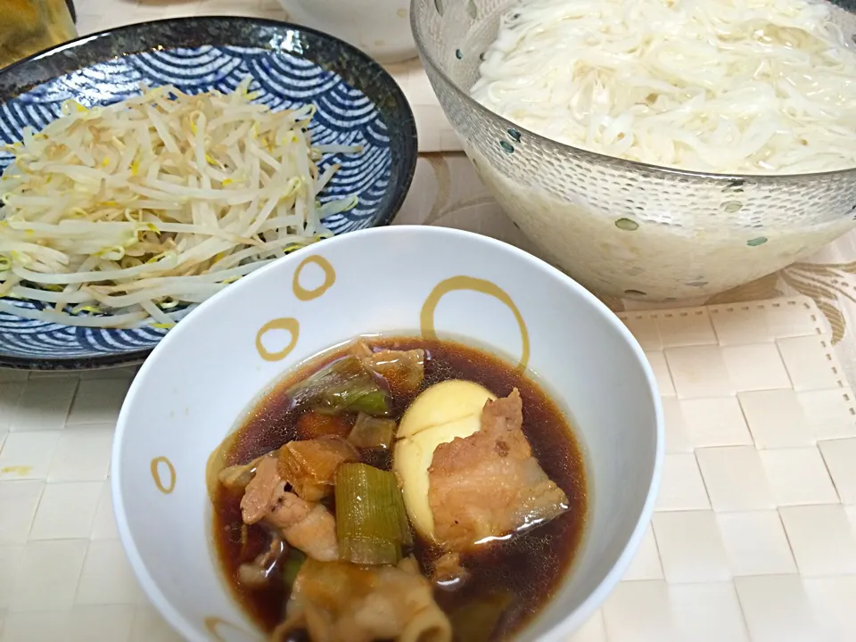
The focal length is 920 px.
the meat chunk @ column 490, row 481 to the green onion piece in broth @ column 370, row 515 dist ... 3.3 cm
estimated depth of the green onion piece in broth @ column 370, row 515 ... 24.1 cm
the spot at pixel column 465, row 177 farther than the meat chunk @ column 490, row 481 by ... 13.0 cm
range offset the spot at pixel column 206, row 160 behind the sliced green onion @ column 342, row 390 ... 8.0 cm
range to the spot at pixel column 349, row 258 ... 27.7 cm
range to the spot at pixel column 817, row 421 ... 28.6 cm
